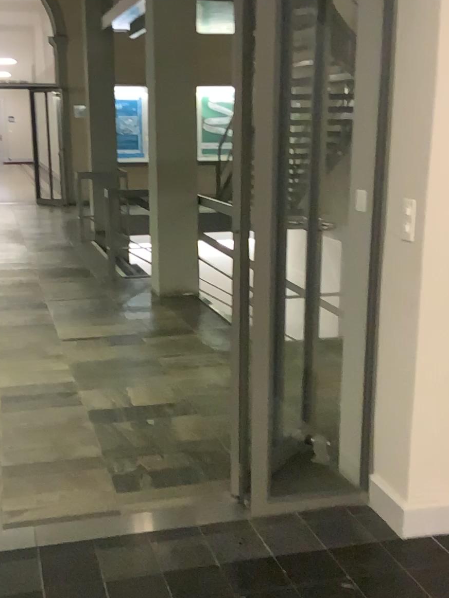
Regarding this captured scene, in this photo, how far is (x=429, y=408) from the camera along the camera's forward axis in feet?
9.61

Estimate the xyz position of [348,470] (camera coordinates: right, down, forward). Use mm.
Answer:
(532, 738, 3519)

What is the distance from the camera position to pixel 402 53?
9.31 feet

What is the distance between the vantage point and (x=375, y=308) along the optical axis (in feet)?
10.8

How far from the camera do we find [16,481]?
11.3 feet

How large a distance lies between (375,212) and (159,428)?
61.5 inches

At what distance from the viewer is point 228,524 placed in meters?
3.08

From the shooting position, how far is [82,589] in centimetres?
264

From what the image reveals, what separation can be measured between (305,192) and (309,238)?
191mm

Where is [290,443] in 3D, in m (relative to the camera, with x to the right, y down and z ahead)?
(0.30, 0.65, 3.67)

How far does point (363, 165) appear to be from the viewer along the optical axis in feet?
10.8

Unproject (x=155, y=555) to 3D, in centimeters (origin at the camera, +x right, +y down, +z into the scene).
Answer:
(-24, 90, 286)

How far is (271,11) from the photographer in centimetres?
306

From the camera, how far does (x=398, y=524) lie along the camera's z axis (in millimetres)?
3043
